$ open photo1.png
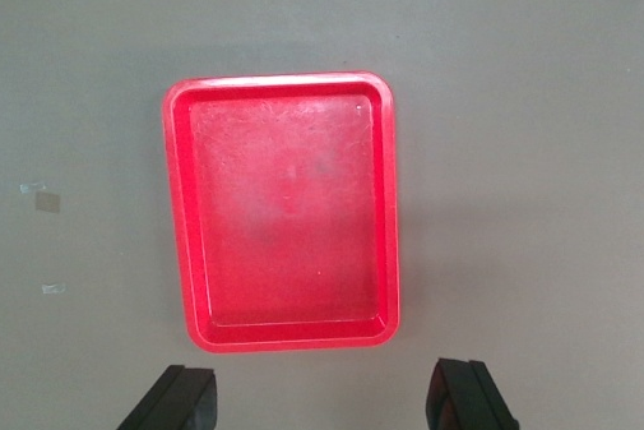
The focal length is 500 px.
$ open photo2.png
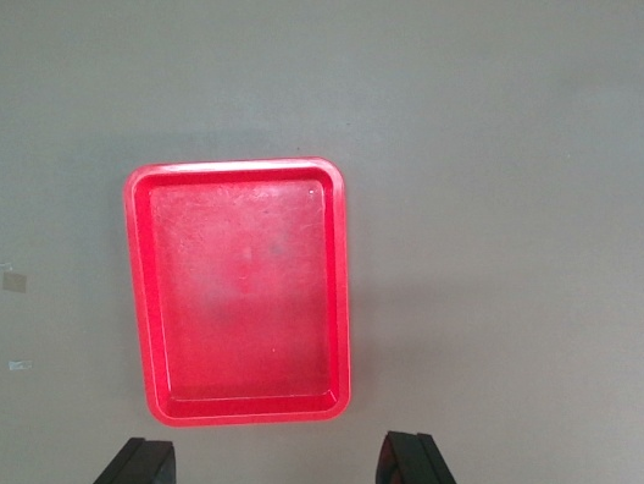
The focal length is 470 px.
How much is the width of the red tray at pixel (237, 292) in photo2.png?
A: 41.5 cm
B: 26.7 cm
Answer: B
